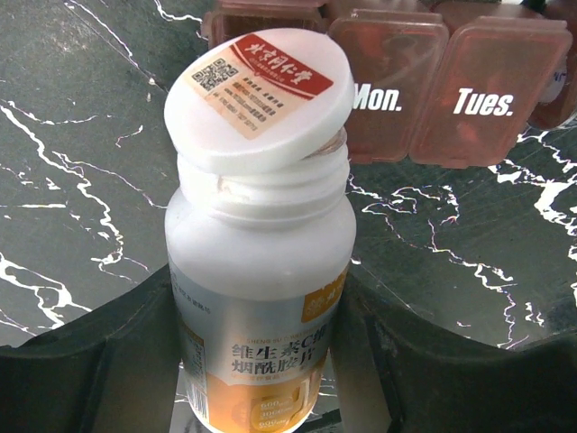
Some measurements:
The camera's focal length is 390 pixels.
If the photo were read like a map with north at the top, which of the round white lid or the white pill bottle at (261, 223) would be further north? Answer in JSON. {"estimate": "the round white lid"}
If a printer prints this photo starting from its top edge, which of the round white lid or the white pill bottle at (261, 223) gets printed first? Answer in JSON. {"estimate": "the round white lid"}
